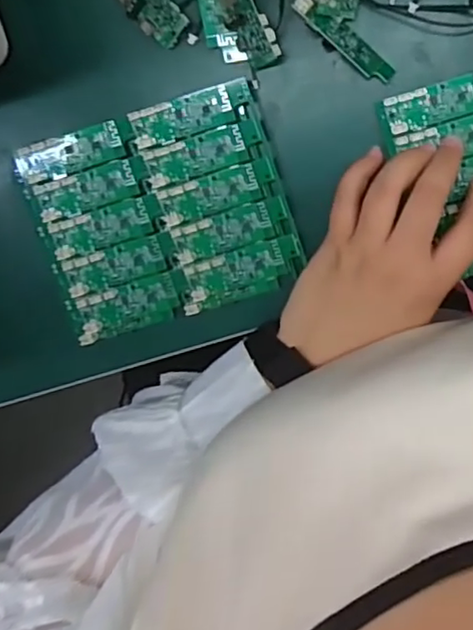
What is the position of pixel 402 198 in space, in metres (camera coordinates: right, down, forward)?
(0.091, -0.064, 0.317)

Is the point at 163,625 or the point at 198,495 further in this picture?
the point at 198,495

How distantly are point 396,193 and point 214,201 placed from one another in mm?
110

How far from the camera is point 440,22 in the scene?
31.4 centimetres

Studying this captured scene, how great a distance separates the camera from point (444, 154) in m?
0.321

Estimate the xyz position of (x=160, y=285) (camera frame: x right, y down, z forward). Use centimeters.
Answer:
(-4.4, -2.1, 38.6)

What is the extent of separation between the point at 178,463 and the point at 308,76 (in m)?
0.232

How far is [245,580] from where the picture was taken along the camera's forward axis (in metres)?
0.246

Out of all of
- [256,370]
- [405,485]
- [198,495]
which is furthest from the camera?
[256,370]

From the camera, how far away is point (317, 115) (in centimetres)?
34.7

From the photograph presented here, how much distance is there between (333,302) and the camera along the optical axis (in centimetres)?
34.7

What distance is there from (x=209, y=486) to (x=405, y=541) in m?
0.098

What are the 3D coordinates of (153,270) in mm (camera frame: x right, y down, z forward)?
(-49, -30, 388)

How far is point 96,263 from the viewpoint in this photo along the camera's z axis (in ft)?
1.280

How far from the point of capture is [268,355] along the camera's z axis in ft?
1.197

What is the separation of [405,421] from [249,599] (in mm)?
90

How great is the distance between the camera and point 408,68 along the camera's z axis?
328mm

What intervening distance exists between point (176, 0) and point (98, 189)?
0.124m

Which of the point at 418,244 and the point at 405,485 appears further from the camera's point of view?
the point at 418,244

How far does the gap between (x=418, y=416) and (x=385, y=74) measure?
0.638 ft

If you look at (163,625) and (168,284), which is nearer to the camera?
(163,625)

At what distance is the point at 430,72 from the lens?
32.8cm

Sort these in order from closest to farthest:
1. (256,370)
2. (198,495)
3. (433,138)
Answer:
1. (198,495)
2. (433,138)
3. (256,370)
